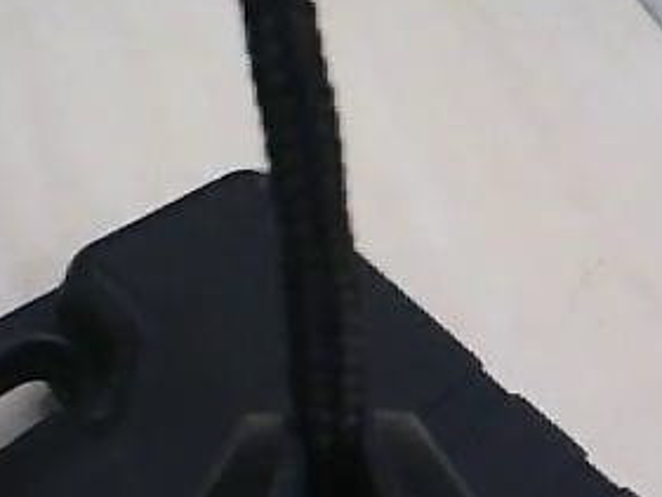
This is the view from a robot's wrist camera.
The surface at x=637, y=488 nearer to the lens than the surface at x=64, y=29? Return a boolean. -> true
How far into the scene is the surface at x=201, y=3, counting from the camera (cm)? Number only. -> 54.9
How far from the camera would you say the surface at x=50, y=427 is (cm)? Number only. -> 29.0
